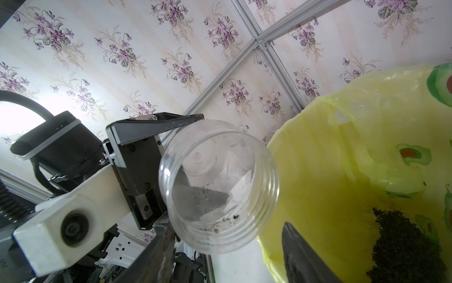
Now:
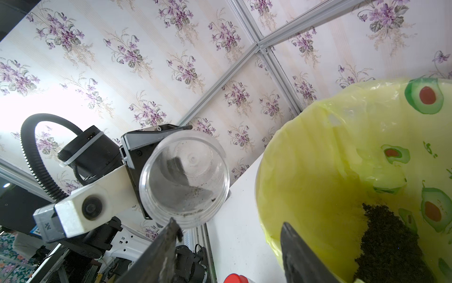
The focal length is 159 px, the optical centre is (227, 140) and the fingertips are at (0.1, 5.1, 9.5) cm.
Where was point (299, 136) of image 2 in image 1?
[302, 135]
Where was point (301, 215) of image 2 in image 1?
[304, 224]
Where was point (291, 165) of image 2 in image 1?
[293, 168]
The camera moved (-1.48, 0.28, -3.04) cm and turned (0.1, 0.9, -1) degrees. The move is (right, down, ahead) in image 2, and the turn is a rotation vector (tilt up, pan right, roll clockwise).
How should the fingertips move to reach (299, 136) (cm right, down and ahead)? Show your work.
Match in image 1: (302, 135)
Lens distortion: small
With the camera's turn undone = (302, 135) rotated by (-0.1, -0.9, 1) degrees = (299, 137)
Shift in y = 137 − 136 = 1 px, too small to triangulate
Depth by eye ≈ 31.3 cm
Right of the camera = (x − centre x) × depth ÷ focal length = (299 − 227) × 31.3 ÷ 159 = 14.2 cm
Down from the camera = (y − centre y) × depth ÷ focal length = (136 − 140) × 31.3 ÷ 159 = -0.8 cm
From the fingertips = (right, down, depth) − fingertips = (14.2, -0.8, 31.3) − (0.1, 5.1, 9.5) = (14.1, -5.9, 21.8) cm
Between the fingers? no
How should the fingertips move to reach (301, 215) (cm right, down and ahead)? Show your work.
Match in image 1: (304, 224)
Lens distortion: small
With the camera's turn undone = (304, 224) rotated by (-0.1, -0.9, 1) degrees = (300, 225)
Shift in y = 225 − 215 = 10 px
Pixels from centre = 225 − 140 = 85 px
Depth = (focal length × move down − pixels from centre × move ahead) ÷ shift = (159 × 0.28 − 85 × (-3.04)) ÷ 10 = (44.52 − (-258.4)) ÷ 10 = 302.92 ÷ 10 = 30.3 cm
Right of the camera ≈ 14.1 cm
Down from the camera ≈ 13.3 cm
From the fingertips = (right, down, depth) − fingertips = (14.1, 13.3, 30.3) − (0.1, 5.1, 9.5) = (14.0, 8.2, 20.8) cm
Between the fingers? no
